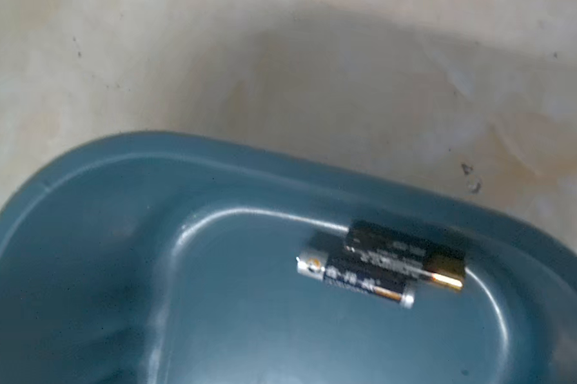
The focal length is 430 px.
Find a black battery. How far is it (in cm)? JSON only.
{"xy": [392, 250], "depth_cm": 15.0}
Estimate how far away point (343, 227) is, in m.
0.158
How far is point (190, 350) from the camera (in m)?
0.168
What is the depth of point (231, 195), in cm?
15.4
